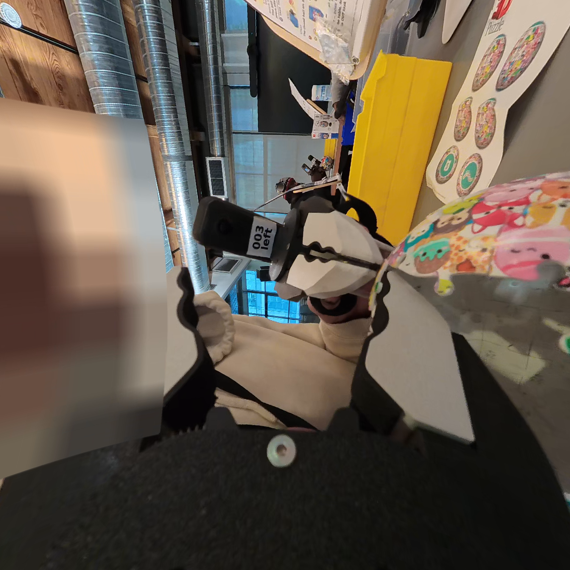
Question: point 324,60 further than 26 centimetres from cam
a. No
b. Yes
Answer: b.

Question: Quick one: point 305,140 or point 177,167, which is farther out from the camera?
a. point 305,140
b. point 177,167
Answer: a.

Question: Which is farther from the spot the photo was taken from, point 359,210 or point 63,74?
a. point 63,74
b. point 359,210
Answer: a.

